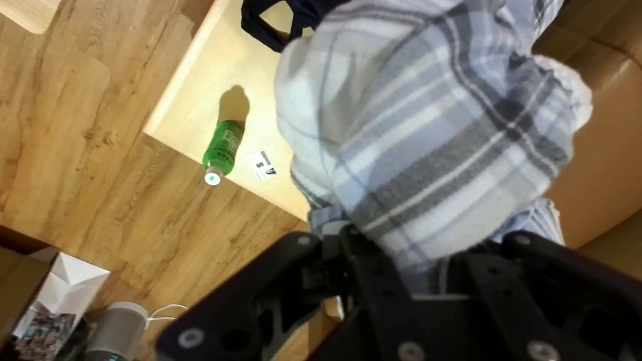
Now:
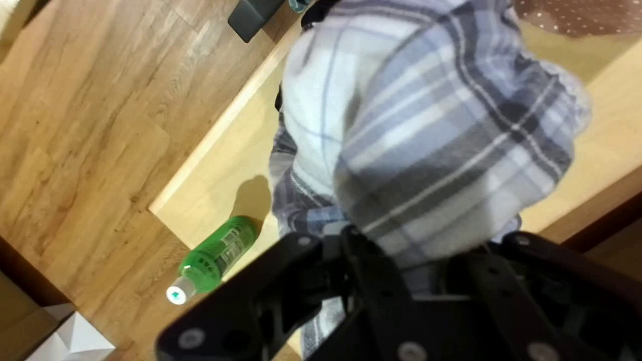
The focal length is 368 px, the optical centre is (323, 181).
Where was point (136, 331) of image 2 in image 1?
[126, 253]
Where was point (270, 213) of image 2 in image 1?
[249, 116]
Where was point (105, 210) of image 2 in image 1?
[60, 153]
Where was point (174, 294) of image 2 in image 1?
[211, 178]
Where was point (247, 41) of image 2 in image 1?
out of view
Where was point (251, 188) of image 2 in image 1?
[230, 97]
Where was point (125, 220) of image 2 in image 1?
[85, 158]
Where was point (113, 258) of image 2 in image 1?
[83, 196]
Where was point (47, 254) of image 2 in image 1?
[9, 209]
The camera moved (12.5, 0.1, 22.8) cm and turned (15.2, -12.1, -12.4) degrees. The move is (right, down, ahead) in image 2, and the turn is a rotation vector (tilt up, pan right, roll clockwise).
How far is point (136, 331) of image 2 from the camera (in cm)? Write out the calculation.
Match in image 1: (126, 253)
Lens distortion: small
Without the rotation = (126, 253) rotated by (-15.2, 12.1, 12.4) degrees = (186, 313)
Disparity in x = 186 - 136 = 50 px
Pixels from centre = 186 - 323 = -137 px
Depth = (focal length * move right - pixels from centre * move ahead) / disparity = (368 * 12.5 - (-137) * 22.8) / 50 = (4600 - (-3123.6)) / 50 = 7723.6 / 50 = 154.5 cm
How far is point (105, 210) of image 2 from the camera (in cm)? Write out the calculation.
Match in image 1: (60, 153)
Lens distortion: small
Without the rotation = (60, 153) rotated by (-15.2, 12.1, 12.4) degrees = (164, 207)
Disparity in x = 164 - 105 = 59 px
Pixels from centre = 164 - 323 = -159 px
Depth = (focal length * move right - pixels from centre * move ahead) / disparity = (368 * 12.5 - (-159) * 22.8) / 59 = (4600 - (-3625.2)) / 59 = 8225.2 / 59 = 139.4 cm
